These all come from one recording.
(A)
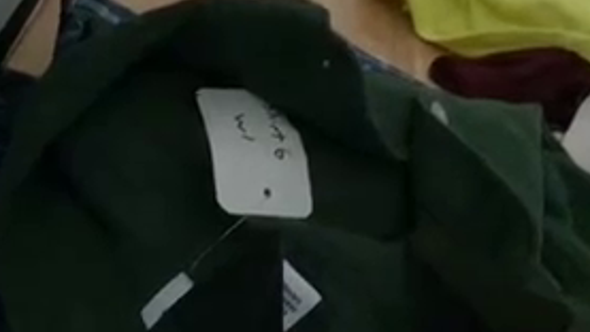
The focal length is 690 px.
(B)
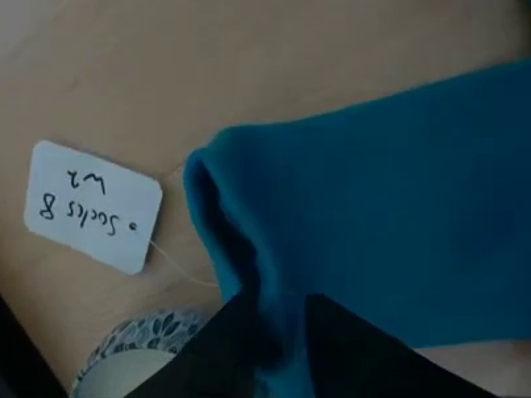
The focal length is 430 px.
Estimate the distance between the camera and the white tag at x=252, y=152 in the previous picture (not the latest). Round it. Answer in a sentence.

In camera coordinates, the white tag at x=252, y=152 in the previous picture (not the latest) has a depth of 22 cm.

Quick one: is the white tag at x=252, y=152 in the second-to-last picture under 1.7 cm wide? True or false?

False

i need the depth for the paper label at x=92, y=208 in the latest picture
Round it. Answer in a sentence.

The estimated depth of the paper label at x=92, y=208 in the latest picture from the camera is 14 cm.

